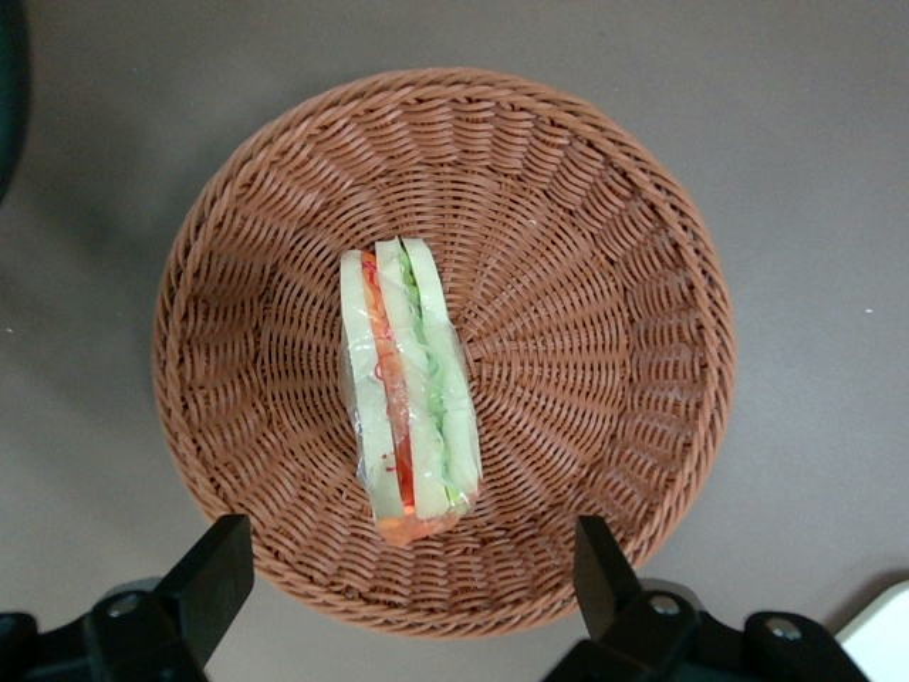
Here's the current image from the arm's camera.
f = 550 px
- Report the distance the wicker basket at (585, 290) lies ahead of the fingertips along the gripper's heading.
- 15.7 centimetres
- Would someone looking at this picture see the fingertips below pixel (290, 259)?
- yes
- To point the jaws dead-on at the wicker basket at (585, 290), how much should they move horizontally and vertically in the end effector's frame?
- 8.4 centimetres to the right, 6.0 centimetres up
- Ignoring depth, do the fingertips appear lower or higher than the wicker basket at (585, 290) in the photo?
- lower
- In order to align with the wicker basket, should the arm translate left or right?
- right
